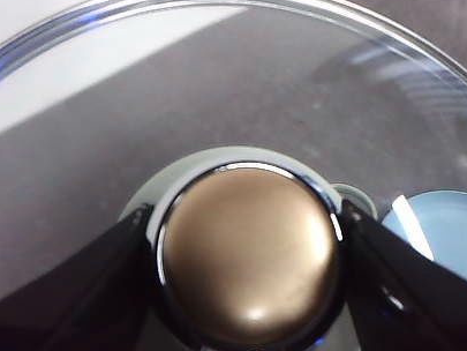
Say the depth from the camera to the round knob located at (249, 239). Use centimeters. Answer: 10.2 centimeters
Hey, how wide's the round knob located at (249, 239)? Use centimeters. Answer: 3.4 centimeters
